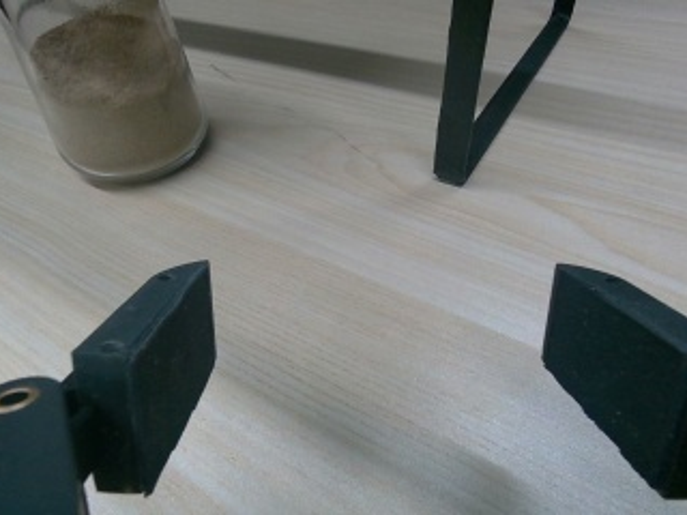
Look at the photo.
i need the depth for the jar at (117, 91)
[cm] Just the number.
9.2
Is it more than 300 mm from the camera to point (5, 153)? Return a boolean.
False
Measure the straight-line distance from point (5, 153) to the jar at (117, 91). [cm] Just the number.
4.8
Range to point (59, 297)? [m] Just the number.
0.082
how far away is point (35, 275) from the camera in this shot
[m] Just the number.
0.086
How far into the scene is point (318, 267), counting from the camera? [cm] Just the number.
8.5
